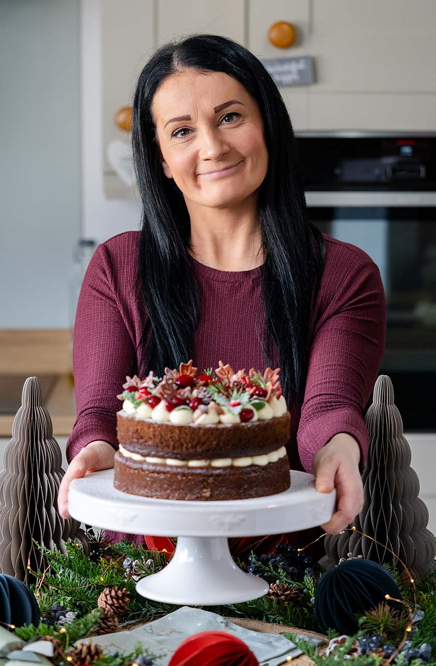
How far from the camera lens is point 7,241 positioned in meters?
2.97

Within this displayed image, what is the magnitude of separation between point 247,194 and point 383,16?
1246 millimetres

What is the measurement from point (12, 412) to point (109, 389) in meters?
1.09

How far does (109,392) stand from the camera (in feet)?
4.39

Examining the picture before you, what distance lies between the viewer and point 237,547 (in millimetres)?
1230

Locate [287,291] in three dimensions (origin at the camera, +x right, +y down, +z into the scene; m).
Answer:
(0.12, -0.07, 1.44)

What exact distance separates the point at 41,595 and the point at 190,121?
0.73 m

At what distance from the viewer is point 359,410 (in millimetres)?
1239

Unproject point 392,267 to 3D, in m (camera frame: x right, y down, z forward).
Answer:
(0.52, -0.19, 2.59)

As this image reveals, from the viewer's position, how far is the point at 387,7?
2.36 m

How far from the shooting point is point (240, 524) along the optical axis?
86cm

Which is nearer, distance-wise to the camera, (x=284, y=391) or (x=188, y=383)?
(x=188, y=383)

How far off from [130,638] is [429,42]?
6.36 feet

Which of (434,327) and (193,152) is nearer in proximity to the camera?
(193,152)

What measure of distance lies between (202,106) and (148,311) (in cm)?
35

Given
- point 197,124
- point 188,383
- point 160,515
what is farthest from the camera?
point 197,124

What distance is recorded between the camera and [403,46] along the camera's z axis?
93.3 inches

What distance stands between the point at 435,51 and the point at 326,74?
1.00 feet

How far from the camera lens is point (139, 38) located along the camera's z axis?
2.38 m

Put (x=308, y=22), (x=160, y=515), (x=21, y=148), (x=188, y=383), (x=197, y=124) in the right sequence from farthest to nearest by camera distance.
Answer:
1. (x=21, y=148)
2. (x=308, y=22)
3. (x=197, y=124)
4. (x=188, y=383)
5. (x=160, y=515)

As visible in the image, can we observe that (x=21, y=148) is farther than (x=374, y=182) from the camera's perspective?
Yes

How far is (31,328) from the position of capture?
9.83 feet

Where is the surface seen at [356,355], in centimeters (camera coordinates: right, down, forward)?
(21, 3, 132)
